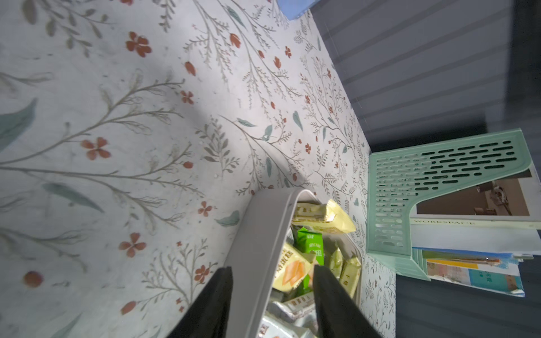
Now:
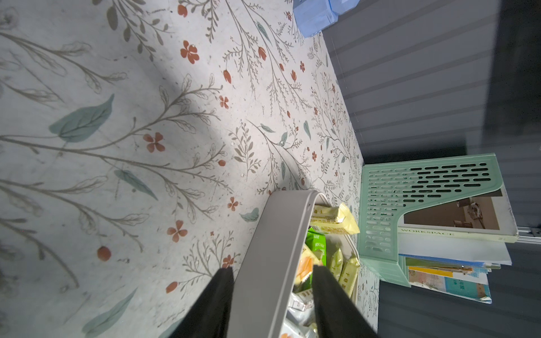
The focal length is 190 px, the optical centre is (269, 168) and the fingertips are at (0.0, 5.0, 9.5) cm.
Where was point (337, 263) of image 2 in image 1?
[336, 263]
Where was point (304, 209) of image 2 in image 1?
[285, 209]
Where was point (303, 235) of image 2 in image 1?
[282, 239]
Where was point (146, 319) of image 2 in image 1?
out of view
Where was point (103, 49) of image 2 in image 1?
[19, 48]
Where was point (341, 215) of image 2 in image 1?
[331, 213]
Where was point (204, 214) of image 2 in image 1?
[167, 223]
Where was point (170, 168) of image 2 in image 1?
[120, 176]
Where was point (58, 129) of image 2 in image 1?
out of view
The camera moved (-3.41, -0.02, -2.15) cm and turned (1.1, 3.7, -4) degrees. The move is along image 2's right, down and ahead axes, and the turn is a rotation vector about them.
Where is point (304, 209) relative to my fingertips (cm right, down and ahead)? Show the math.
Match in image 1: (285, 209)
Lens distortion: small
With the camera's turn undone = (285, 209) rotated by (-1.1, -3.7, 4) degrees = (270, 213)
Shift in x = 270 − 304 = -34 px
Pixels from centre = 270 − 269 = 1 px
Depth = (focal length × move right − pixels from centre × move ahead) / shift = (190 × (-3.41) − 1 × (-2.15)) / (-34) = (-647.9 − (-2.15)) / (-34) = -645.75 / (-34) = 19.0 cm
Right of the camera ≈ 3.5 cm
Down from the camera ≈ 3.8 cm
Offset = (right, down, depth) − fingertips = (3.5, 3.8, 19.0) − (0.0, 5.0, 9.5) = (3.5, -1.2, 9.5) cm
Between the fingers? no
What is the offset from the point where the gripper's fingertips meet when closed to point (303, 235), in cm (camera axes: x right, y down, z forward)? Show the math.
Match in image 1: (282, 239)
Lens distortion: small
With the camera's turn undone = (282, 239) rotated by (-1.1, -3.7, 4) degrees = (265, 243)
Shift in x = 265 − 303 = -38 px
Pixels from centre = 265 − 269 = -4 px
Depth = (focal length × move right − pixels from centre × move ahead) / shift = (190 × (-3.41) − (-4) × (-2.15)) / (-38) = (-647.9 − 8.6) / (-38) = -656.5 / (-38) = 17.3 cm
Right of the camera ≈ 3.1 cm
Down from the camera ≈ 5.7 cm
Offset = (right, down, depth) − fingertips = (3.1, 5.7, 17.3) − (0.0, 5.0, 9.5) = (3.1, 0.7, 7.8) cm
Between the fingers? no
